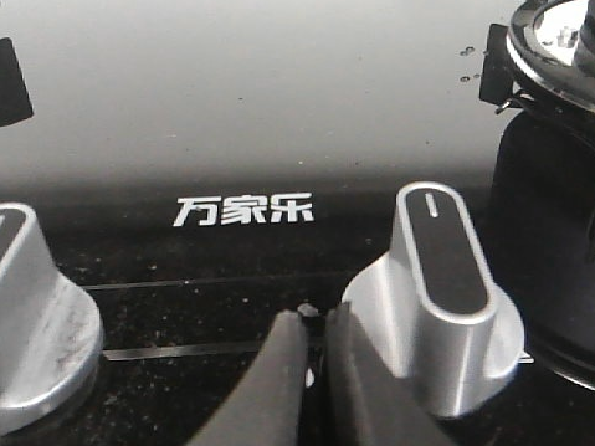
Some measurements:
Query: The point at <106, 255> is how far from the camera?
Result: Around 19.2 cm.
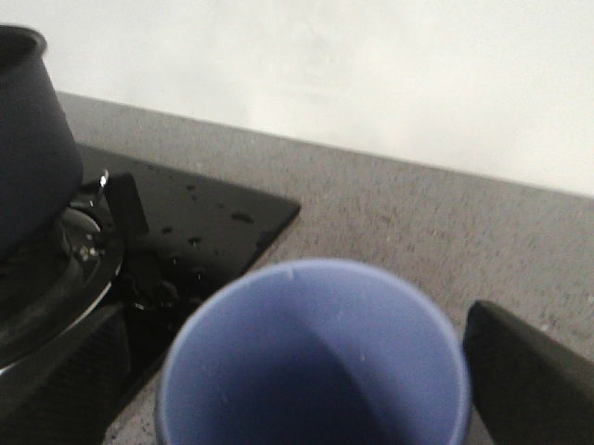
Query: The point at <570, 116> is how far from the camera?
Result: Around 32.9 cm.
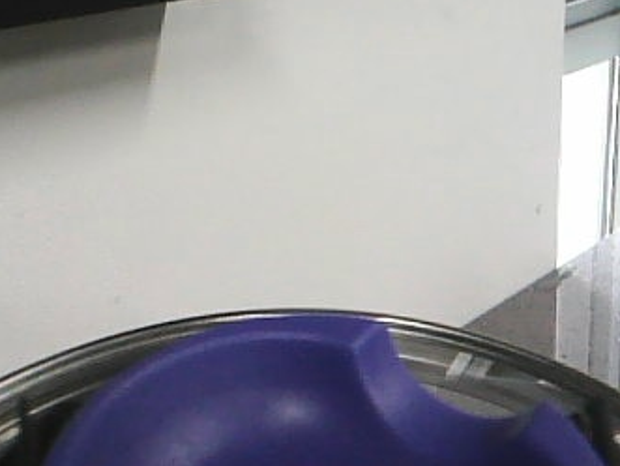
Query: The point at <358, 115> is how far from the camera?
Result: Around 56.4 cm.
